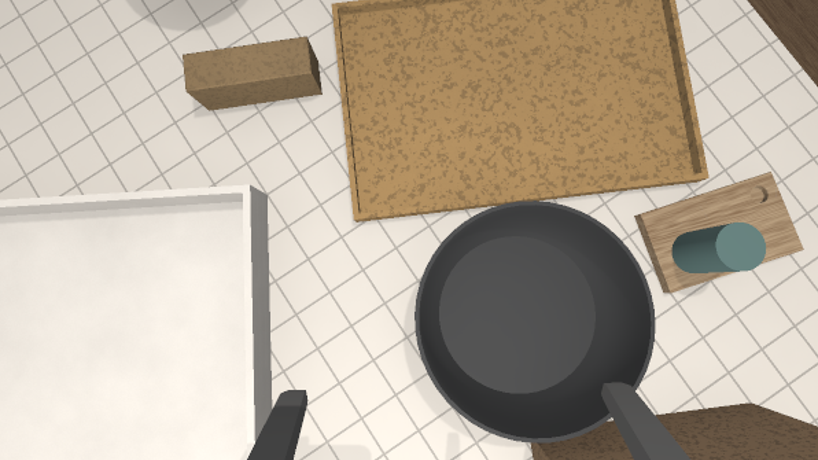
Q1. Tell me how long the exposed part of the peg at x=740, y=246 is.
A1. 4.1 cm.

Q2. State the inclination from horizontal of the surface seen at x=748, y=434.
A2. 90°.

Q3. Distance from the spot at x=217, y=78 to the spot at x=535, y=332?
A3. 26.2 cm.

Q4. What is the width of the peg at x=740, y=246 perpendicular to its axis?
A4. 2.7 cm.

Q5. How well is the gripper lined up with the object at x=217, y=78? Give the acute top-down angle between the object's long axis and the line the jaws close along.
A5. 7°.

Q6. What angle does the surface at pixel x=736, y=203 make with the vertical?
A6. 90°.

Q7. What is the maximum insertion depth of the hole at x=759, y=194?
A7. 0.4 cm.

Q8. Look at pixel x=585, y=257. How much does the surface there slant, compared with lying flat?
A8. 57°.

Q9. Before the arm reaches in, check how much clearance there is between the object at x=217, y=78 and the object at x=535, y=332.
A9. 13.6 cm.

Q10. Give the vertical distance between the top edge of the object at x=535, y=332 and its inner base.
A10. 4.1 cm.

